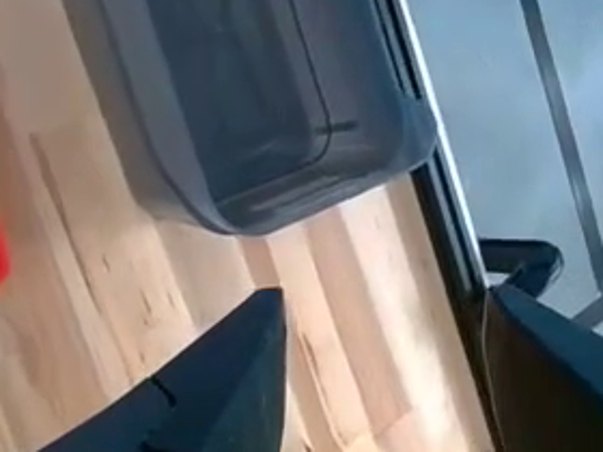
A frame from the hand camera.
Range to pixel x=132, y=416?
[A] 6.6 cm
[B] 4.0 cm

[A]

Which one is more in the foreground, pixel x=535, y=48 or pixel x=328, y=341?
[A] pixel x=535, y=48
[B] pixel x=328, y=341

[B]

nearer the camera? pixel x=169, y=272 or pixel x=401, y=186
[A] pixel x=401, y=186
[B] pixel x=169, y=272

[B]

Find the distance between pixel x=390, y=153 and the camera.
[A] 66.4 cm
[B] 37.5 cm
[C] 21.1 cm

[B]

Report the depth value at pixel x=166, y=358.
[A] 20.4 cm
[B] 10.5 cm
[C] 39.6 cm

[C]

If I drew a straight line from pixel x=401, y=186 to pixel x=535, y=48, how long would it be?
[A] 217.7 cm
[B] 147.9 cm
[C] 320.5 cm

[B]

